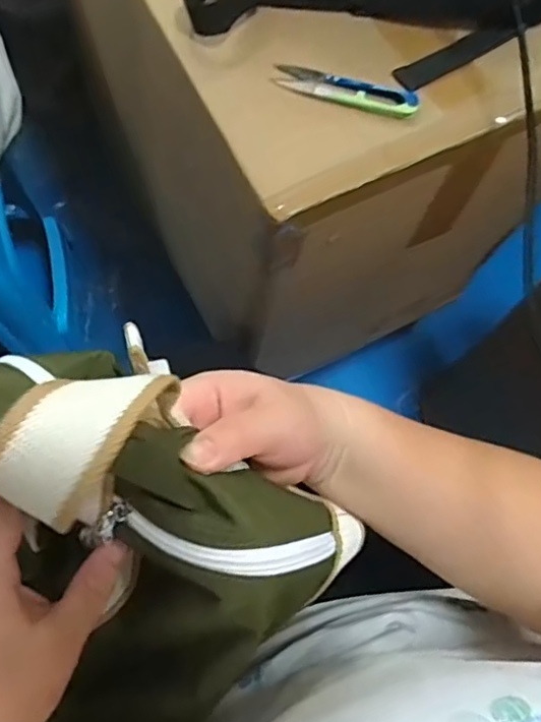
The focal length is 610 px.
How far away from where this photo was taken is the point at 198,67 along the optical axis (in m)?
0.497

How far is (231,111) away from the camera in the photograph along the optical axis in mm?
487

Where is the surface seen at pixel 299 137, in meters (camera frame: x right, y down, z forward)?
(0.022, -0.179, 0.492)

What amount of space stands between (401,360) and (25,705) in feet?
3.318

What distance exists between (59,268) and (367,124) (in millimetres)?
696

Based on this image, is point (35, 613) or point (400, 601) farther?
point (400, 601)

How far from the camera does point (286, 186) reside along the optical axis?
479 mm

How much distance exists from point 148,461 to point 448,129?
0.392 m

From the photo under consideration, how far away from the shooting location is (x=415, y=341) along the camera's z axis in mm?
1178

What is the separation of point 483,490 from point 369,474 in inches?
2.53

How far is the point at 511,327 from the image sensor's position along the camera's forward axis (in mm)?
878

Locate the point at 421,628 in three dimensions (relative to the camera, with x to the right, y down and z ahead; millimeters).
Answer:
(94, 170, 405)

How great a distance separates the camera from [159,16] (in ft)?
1.677

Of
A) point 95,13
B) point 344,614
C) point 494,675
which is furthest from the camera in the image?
point 95,13

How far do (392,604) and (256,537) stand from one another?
0.200 metres

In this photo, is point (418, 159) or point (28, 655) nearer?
point (28, 655)

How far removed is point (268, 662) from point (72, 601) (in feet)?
0.539

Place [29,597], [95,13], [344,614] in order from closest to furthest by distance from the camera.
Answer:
[29,597] < [344,614] < [95,13]

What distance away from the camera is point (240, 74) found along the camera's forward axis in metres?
0.497

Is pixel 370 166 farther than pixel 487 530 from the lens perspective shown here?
Yes

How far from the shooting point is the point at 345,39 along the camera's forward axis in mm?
536

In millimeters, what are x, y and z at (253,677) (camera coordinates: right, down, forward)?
(-12, 201, 394)

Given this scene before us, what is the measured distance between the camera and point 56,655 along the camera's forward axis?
28.0 cm
